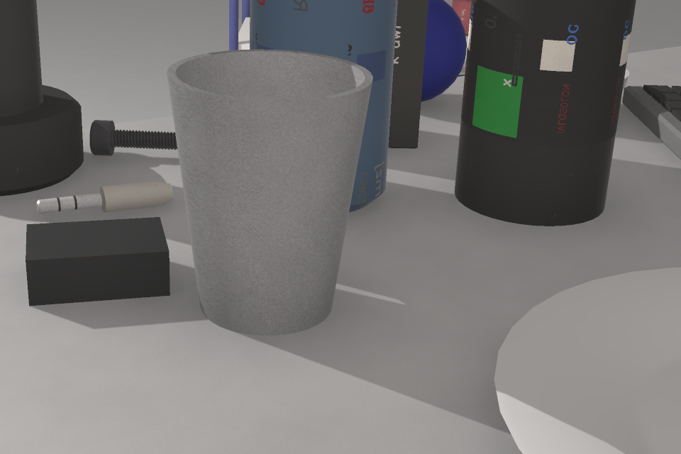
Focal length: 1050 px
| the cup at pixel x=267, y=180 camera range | 36.0 centimetres. |
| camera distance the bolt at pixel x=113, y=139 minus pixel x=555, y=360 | 20.5 centimetres. |
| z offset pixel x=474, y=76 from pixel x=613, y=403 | 15.6 centimetres. |
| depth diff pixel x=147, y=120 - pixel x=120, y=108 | -260.5 centimetres. |
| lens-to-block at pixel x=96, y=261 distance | 40.5 centimetres. |
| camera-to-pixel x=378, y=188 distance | 51.1 centimetres. |
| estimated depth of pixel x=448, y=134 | 63.2 centimetres. |
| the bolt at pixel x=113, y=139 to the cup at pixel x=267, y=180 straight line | 22.8 centimetres. |
